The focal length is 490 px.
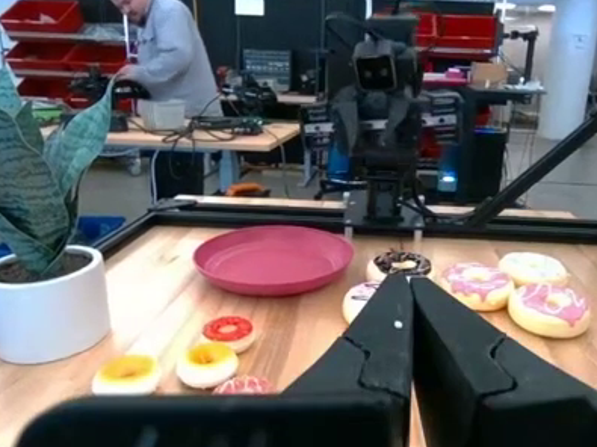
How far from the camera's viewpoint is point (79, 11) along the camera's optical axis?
3.96 metres

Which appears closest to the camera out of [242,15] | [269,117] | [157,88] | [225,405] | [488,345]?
[225,405]

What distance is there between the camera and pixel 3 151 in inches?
14.94

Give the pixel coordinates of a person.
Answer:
[165,55]

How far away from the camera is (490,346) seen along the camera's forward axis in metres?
0.07

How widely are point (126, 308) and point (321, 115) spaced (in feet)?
0.98

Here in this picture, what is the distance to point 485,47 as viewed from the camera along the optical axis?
3.32 meters

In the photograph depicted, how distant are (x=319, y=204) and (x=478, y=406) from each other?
2.691 feet

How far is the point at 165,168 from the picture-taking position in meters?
2.39

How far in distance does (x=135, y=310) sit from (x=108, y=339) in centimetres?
5.7

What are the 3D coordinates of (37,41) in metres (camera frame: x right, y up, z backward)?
(-1.976, 1.396, -4.008)

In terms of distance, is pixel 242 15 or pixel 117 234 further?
pixel 242 15

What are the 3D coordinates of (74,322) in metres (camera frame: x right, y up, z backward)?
(-0.194, -0.087, -0.460)

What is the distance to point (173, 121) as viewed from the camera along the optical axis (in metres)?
2.29

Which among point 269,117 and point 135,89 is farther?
point 269,117

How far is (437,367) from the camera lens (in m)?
0.07

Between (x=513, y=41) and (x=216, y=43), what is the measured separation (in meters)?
2.57

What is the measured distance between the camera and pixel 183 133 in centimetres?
210.2
